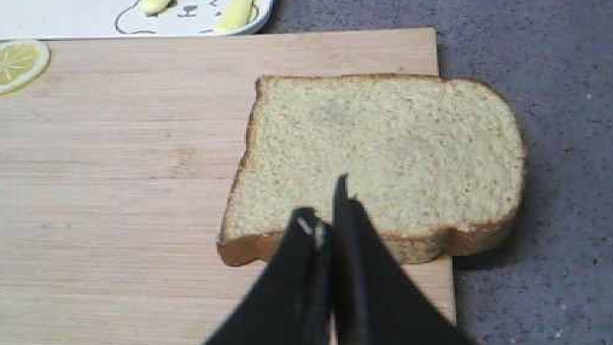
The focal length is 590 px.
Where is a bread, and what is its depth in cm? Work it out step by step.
Pixel: (383, 156)
Endpoints: (237, 171), (524, 169)
Size in pixels = sqrt((524 - 237)^2 + (171 - 169)^2) = 287 px
Actual size: about 13.9 cm
Distance from the camera = focal length * actual size / size in pixels = 590 * 13.9 / 287 = 28.6 cm
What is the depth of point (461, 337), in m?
0.07
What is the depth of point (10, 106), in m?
0.38
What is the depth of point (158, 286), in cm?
27.5
